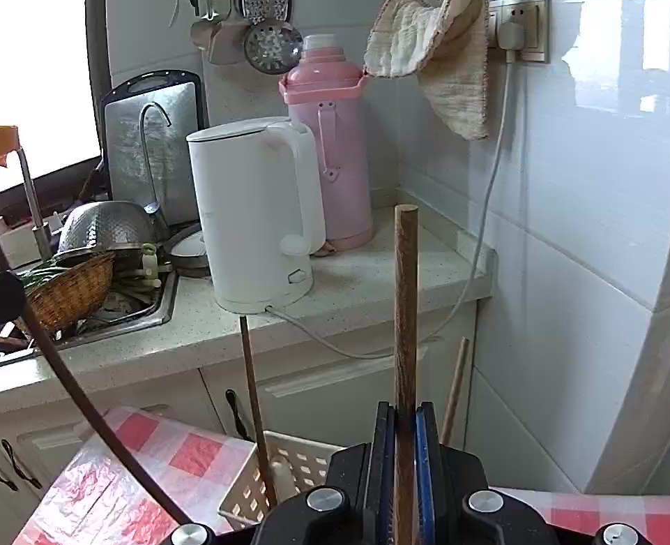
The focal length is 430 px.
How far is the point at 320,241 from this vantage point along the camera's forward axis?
550mm

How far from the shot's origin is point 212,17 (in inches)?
26.68

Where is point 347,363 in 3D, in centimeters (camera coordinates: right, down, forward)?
(1.9, 14.5, 67.6)

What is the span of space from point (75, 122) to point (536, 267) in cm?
119.5

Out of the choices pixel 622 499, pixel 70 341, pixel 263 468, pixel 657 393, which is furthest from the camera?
pixel 70 341

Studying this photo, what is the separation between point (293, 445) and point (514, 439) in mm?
477

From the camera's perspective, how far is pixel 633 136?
31.7cm

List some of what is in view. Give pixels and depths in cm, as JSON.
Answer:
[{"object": "checked counter", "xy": [136, 507], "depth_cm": 42.2}]

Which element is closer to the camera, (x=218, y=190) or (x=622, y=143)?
(x=622, y=143)

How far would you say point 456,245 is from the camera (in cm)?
70.2

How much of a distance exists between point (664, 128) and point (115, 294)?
0.810 meters

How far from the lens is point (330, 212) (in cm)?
72.4

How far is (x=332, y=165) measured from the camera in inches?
26.97

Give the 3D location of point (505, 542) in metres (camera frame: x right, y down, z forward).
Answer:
(0.028, 0.047, 0.060)

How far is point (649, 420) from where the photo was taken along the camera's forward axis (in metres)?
0.423

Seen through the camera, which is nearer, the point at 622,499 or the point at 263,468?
the point at 263,468

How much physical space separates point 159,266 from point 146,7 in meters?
0.622

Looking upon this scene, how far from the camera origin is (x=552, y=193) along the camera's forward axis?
0.455 meters
